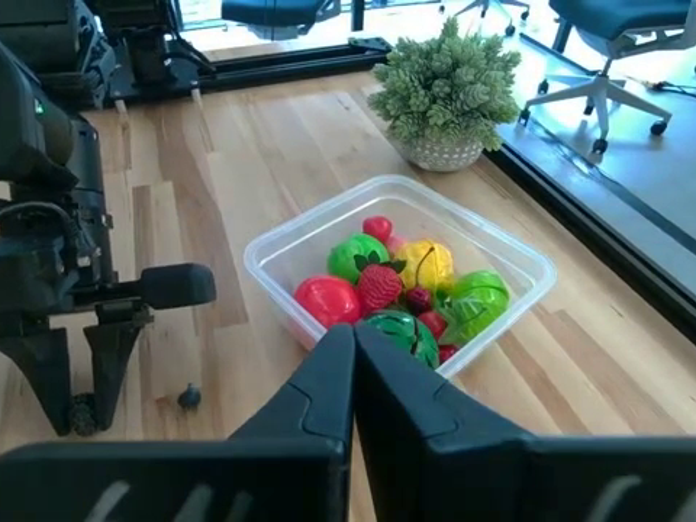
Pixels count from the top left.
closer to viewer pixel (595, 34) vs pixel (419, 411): pixel (419, 411)
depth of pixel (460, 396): 72 mm
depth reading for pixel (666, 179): 2334 mm
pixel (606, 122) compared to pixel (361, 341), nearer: pixel (361, 341)
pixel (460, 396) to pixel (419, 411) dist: 8 mm
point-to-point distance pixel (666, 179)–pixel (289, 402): 2743 mm
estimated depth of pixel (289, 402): 68 mm
